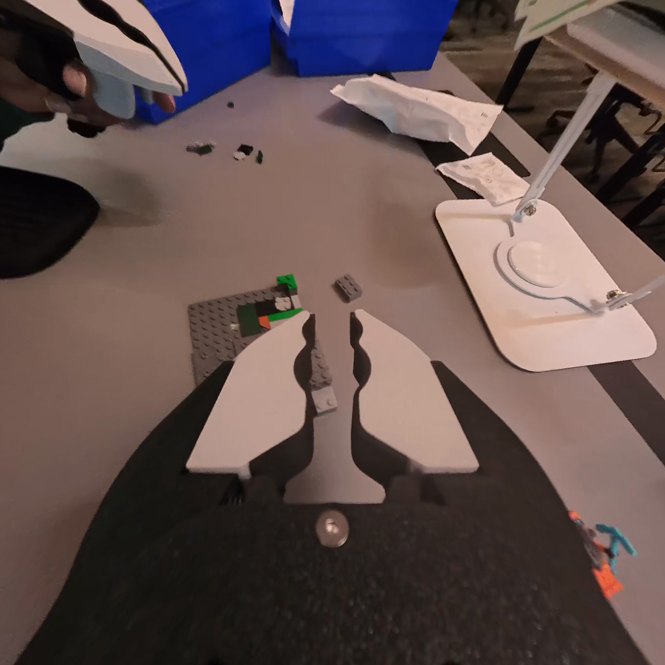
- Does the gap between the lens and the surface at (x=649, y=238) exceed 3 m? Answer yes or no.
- no
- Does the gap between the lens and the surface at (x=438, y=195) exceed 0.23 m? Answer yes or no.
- yes
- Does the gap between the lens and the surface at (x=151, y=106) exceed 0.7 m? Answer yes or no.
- no
